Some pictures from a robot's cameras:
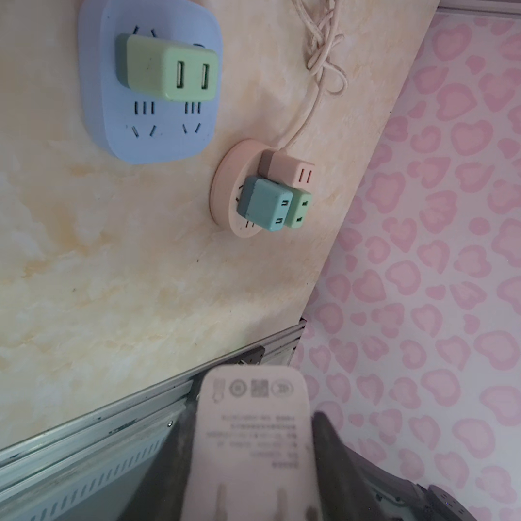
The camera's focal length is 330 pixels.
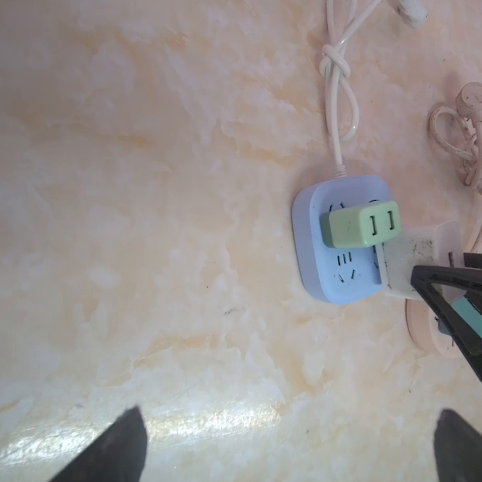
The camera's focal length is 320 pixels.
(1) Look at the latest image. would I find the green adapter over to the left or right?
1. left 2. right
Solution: 2.
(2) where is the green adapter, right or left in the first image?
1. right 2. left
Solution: 2.
